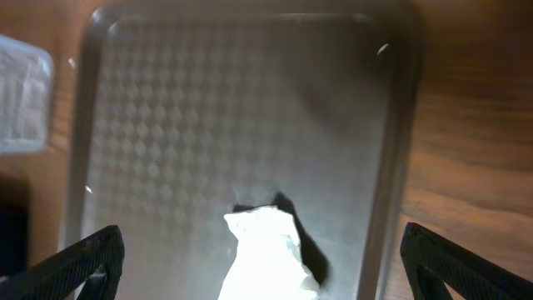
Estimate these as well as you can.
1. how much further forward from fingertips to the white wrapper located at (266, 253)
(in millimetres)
73 mm
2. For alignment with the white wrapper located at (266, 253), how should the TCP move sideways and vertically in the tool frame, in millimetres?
Right: 2 mm, then down: 77 mm
